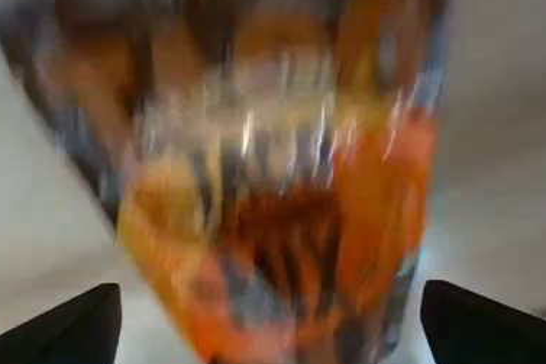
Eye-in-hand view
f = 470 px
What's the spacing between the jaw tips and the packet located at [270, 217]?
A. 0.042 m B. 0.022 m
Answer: B.
